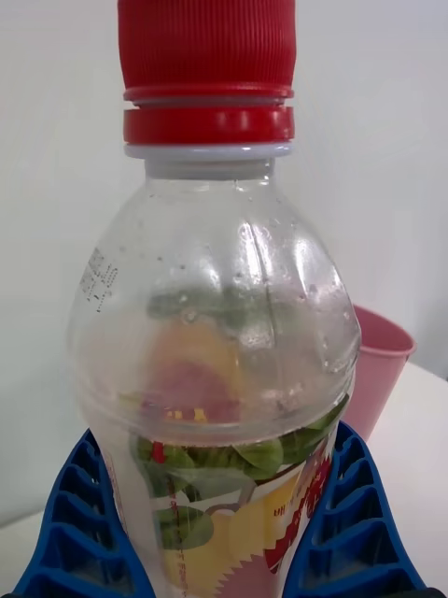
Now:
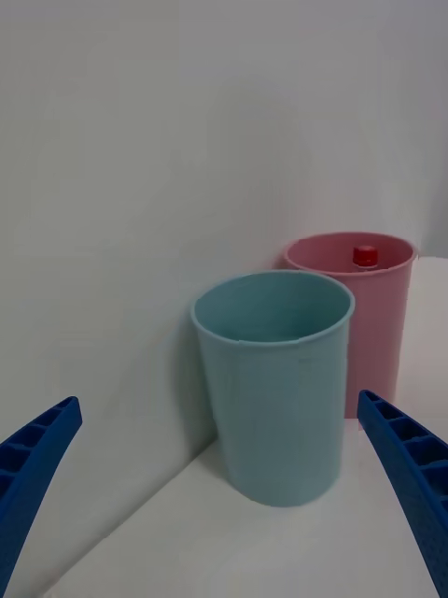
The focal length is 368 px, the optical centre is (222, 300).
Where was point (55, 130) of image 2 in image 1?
[92, 65]
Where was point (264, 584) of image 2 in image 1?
out of view
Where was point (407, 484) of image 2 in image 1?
on the gripper
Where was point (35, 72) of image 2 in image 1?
out of view
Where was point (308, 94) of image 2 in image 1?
[357, 160]
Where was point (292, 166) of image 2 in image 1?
[318, 222]
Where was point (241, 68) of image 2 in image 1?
[305, 103]
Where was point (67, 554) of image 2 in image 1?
out of view
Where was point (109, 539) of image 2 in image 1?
out of view
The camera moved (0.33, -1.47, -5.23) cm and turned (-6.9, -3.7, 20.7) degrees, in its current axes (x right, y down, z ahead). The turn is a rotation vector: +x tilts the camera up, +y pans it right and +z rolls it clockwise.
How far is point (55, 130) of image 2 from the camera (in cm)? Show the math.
In image 1: (92, 65)
Lens distortion: small
Without the rotation = (92, 65) rotated by (6.9, 3.7, -20.7) degrees = (23, 69)
Shift in y = 69 - 130 = -61 px
Pixels from centre = 69 - 300 = -231 px
Depth = (focal length × move down - pixels from centre × move ahead) / shift = (368 × (-1.47) - (-231) × (-5.23)) / (-61) = (-540.96 - 1208.13) / (-61) = -1749.09 / (-61) = 28.7 cm
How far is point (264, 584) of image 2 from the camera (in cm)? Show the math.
In image 1: out of view, so can't triangulate
Depth ≈ 34.1 cm
